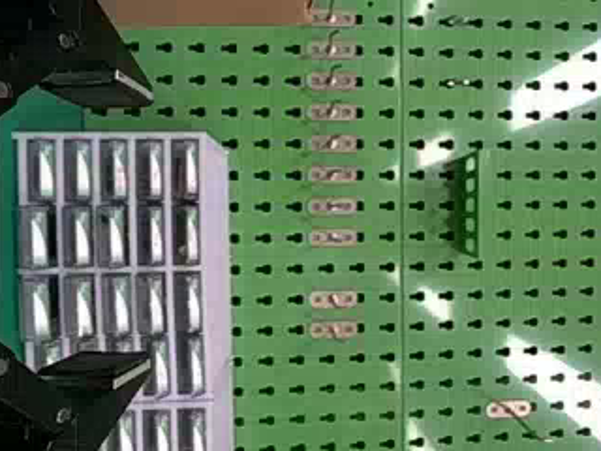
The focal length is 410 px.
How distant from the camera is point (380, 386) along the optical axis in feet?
2.360

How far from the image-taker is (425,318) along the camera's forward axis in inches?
27.91

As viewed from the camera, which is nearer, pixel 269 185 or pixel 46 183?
pixel 46 183

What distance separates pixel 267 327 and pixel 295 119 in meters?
0.370

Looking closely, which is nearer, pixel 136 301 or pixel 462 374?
pixel 136 301

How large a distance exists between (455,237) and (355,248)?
18.0cm

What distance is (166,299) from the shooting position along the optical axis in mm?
549

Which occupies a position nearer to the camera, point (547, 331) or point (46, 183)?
point (46, 183)

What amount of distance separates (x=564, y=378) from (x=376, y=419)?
1.185 ft

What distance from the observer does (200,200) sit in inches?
21.47

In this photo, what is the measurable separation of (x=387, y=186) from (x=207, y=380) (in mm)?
419

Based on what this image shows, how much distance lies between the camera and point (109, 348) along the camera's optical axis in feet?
1.825

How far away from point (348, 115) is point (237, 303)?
386 mm

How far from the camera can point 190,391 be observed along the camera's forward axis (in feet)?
1.811

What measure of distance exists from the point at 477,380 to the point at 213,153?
24.24 inches

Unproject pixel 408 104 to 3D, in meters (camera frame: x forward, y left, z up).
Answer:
(0.699, -0.190, 0.213)

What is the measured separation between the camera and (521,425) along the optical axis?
2.343 ft

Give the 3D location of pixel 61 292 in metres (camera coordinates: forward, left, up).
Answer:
(0.544, 0.306, -0.086)

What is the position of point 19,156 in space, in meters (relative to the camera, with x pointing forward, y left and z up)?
(0.546, 0.356, 0.087)

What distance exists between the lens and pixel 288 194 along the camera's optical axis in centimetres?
70.7

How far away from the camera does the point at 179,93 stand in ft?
2.325
